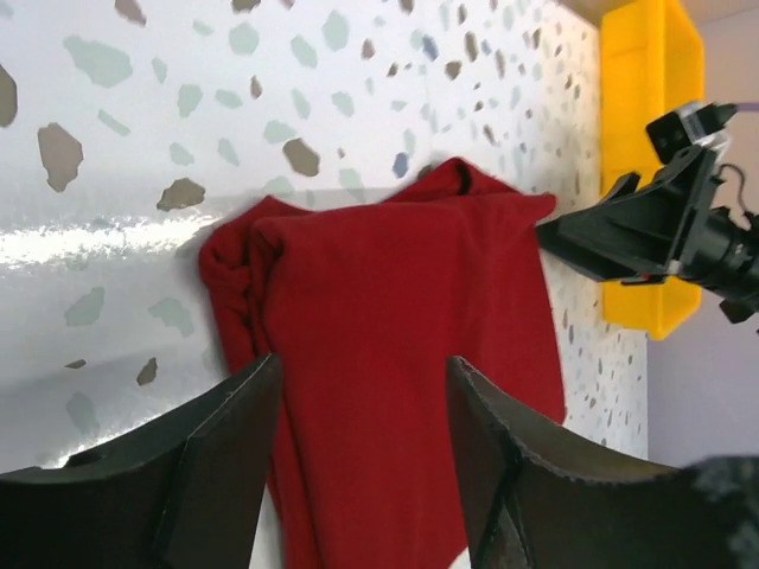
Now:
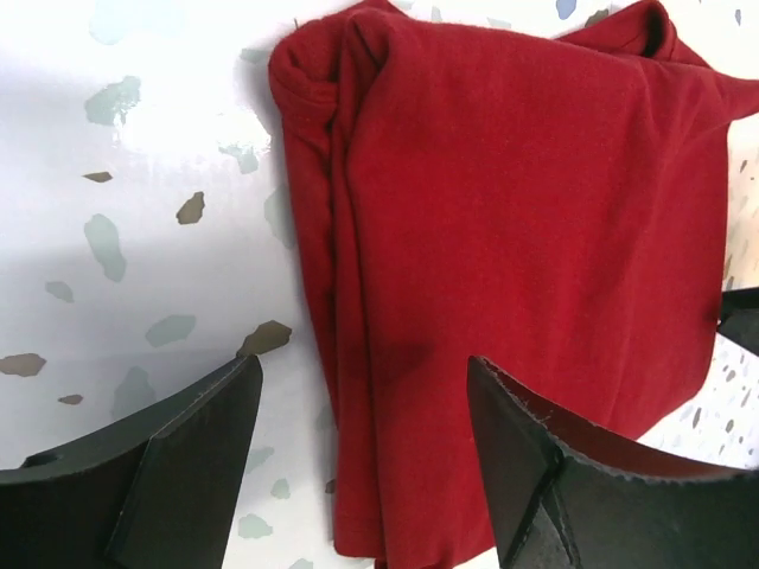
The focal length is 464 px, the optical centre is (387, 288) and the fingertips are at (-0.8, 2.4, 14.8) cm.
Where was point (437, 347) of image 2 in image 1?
[350, 433]
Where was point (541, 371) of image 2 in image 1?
[433, 436]
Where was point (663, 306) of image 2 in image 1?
[519, 364]
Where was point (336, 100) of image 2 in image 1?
[249, 278]
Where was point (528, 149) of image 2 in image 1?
[390, 281]
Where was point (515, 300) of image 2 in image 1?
[402, 387]
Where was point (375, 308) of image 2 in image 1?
[298, 418]
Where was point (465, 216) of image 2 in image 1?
[354, 335]
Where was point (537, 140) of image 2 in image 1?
[395, 273]
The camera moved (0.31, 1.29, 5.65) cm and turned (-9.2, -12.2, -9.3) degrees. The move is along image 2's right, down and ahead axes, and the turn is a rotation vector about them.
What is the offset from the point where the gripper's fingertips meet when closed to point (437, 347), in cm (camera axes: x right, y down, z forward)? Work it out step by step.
In image 1: (350, 433)
Lens distortion: small, but the shift is too small to rely on once the turn is undone
Depth by eye ~ 16.6 cm
Right of the camera = (x - centre x) * depth / focal length = (437 - 387) * 16.6 / 464 = 1.8 cm
Down from the camera = (y - centre y) * depth / focal length = (347 - 288) * 16.6 / 464 = 2.1 cm
From the fingertips = (right, down, depth) - fingertips = (1.8, 2.1, 16.6) - (-0.8, 2.4, 14.8) = (2.6, -0.3, 1.8) cm
If I closed now, would that point be between the fingertips? maybe
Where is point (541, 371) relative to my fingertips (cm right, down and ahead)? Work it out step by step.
In image 1: (433, 436)
Lens distortion: small
Corrected for the turn = (433, 436) rotated by (9.2, 12.2, 9.3) degrees = (513, 375)
Disparity in x = 513 - 541 = -28 px
Pixels from centre = 513 - 387 = 126 px
Depth = (focal length * move right - pixels from centre * move ahead) / disparity = (464 * 0.31 - 126 * 5.65) / (-28) = (143.84 - 711.9) / (-28) = -568.06 / (-28) = 20.3 cm
Right of the camera = (x - centre x) * depth / focal length = (541 - 387) * 20.3 / 464 = 6.7 cm
Down from the camera = (y - centre y) * depth / focal length = (371 - 288) * 20.3 / 464 = 3.6 cm
From the fingertips = (right, down, depth) - fingertips = (6.7, 3.6, 20.3) - (-0.8, 2.4, 14.8) = (7.5, 1.2, 5.5) cm
If I closed now, would that point be between the fingertips? no
